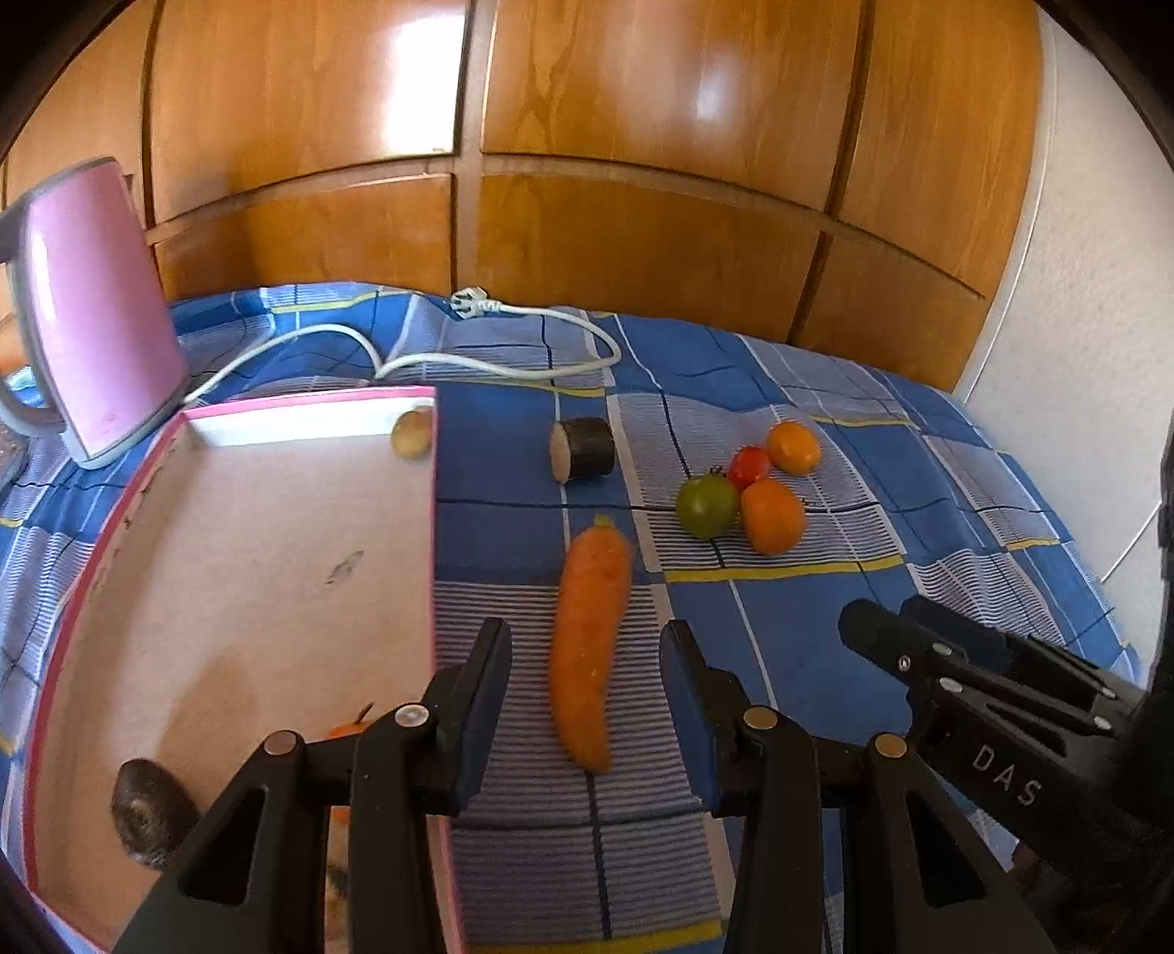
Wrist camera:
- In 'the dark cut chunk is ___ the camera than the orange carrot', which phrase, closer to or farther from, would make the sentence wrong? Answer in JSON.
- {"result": "closer to"}
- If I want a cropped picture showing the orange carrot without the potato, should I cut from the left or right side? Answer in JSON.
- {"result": "left"}
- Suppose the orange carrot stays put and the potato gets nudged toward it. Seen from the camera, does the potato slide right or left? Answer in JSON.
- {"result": "right"}
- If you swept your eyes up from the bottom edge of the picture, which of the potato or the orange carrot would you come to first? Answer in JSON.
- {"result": "the orange carrot"}
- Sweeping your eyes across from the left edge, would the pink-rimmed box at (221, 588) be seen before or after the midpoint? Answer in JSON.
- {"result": "before"}
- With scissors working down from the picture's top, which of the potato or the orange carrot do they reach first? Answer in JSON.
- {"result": "the potato"}
